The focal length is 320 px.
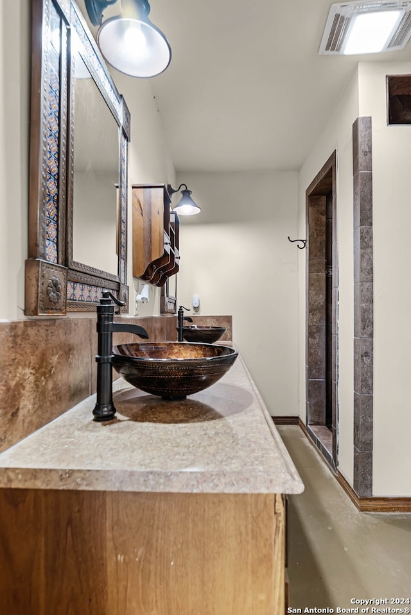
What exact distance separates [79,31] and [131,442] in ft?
3.83

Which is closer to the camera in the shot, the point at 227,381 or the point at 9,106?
the point at 9,106

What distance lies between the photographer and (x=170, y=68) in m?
2.00

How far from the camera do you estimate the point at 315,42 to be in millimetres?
1802

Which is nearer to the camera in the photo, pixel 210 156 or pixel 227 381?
pixel 227 381

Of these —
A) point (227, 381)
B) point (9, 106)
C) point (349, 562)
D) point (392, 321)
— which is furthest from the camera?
point (392, 321)

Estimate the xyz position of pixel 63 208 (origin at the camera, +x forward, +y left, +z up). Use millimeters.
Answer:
(832, 370, 258)

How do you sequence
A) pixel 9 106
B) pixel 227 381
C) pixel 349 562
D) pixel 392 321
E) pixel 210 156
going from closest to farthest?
pixel 9 106, pixel 227 381, pixel 349 562, pixel 392 321, pixel 210 156

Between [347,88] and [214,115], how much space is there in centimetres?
96

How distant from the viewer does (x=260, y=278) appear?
3465 mm

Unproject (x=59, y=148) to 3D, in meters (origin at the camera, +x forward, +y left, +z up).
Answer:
(0.81, 0.37, 0.40)

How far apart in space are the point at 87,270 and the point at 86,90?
576 millimetres

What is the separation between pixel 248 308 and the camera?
3.46 meters

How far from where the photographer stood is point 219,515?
1.87ft

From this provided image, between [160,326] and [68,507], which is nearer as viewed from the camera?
[68,507]

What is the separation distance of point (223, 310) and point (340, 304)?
1.41 meters

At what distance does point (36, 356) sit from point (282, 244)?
3.11m

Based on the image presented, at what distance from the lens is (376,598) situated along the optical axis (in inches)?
52.9

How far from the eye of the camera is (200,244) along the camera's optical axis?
11.4 ft

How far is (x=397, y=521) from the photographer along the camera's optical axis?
6.00 ft

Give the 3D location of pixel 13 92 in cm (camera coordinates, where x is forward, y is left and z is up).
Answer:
(66, 40, 45)

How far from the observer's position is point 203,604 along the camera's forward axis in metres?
0.56

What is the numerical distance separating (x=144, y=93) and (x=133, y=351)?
5.58ft
